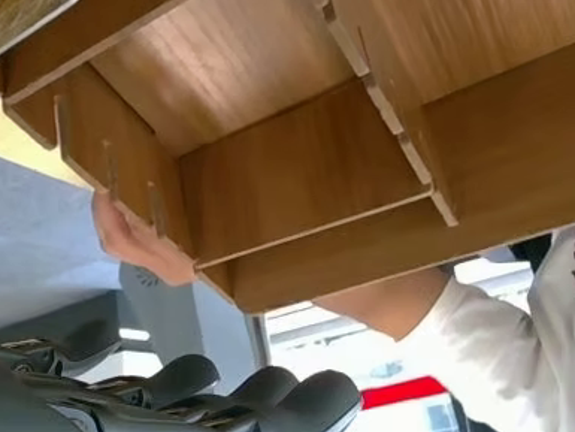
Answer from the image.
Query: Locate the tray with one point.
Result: (513, 145)
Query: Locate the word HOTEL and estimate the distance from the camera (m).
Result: This photo doesn't show any word HOTEL.
